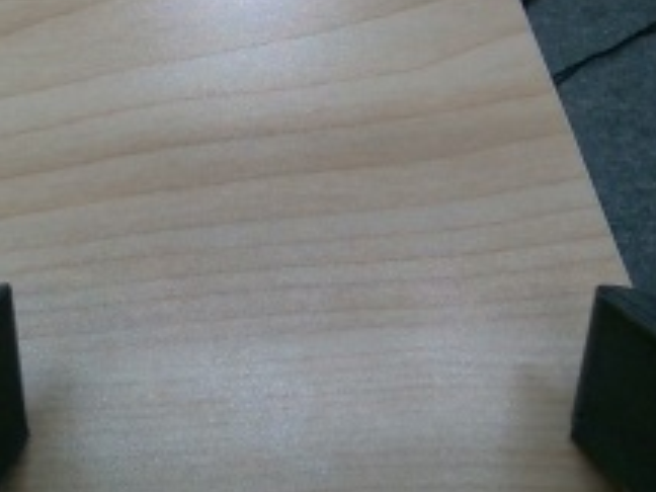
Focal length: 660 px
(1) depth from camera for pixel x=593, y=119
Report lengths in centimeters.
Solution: Around 111.9 cm
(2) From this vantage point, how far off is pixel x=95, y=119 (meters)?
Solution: Around 0.126 m
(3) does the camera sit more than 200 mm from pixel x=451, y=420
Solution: No
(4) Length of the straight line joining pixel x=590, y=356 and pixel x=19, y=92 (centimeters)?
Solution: Around 11.2 cm
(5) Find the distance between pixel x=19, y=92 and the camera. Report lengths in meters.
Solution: Around 0.128 m
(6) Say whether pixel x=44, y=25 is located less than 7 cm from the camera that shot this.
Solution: No
